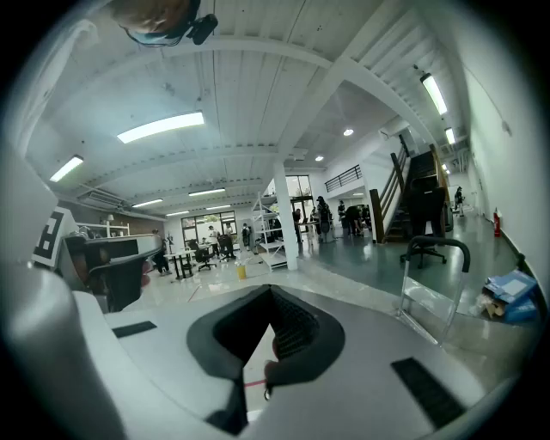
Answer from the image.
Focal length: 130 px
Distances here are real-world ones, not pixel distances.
- The point at (173, 150) is how far from the point at (175, 173)? Use a full sentence.
- The distance from the point at (175, 173) to the point at (173, 150) is 0.9 m.
- Give me the depth of the point at (173, 150). Use a full sentence.
- The range from the camera to the point at (173, 150) is 2.0 m.
- the depth at the point at (162, 212)? Use a full sentence.
- From where the picture was taken, the point at (162, 212) is about 4.4 m away.
- What's the distance from my viewpoint to the point at (385, 275)? Use a full sentence.
- The distance from the camera to the point at (385, 275) is 1.2 m.
- Do you think the point at (167, 152) or the point at (183, 204) is closer to the camera? Use a full sentence.
- From the camera's viewpoint, the closer of the point at (167, 152) and the point at (183, 204) is the point at (167, 152).
